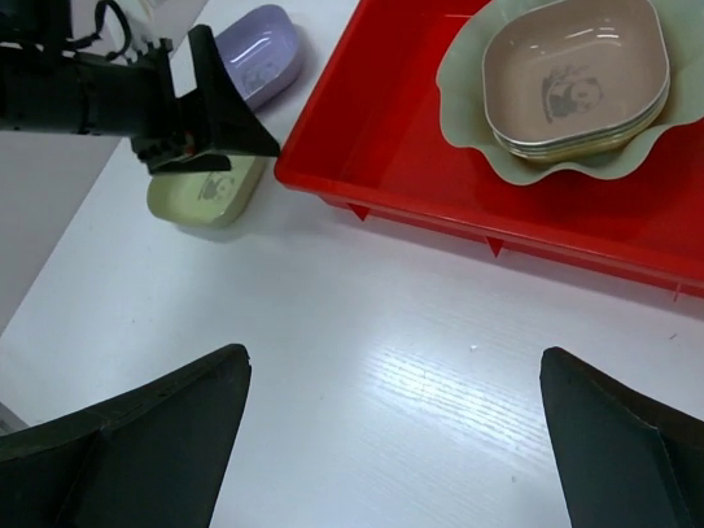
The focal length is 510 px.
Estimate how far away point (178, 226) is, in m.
0.611
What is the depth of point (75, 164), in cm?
68.3
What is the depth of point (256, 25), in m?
0.660
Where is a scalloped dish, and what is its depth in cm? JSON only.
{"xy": [692, 24], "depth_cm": 39.2}
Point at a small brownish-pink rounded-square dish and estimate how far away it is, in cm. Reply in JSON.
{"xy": [574, 69], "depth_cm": 44.8}
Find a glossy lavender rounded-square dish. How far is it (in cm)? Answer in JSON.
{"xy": [261, 48], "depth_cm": 66.5}
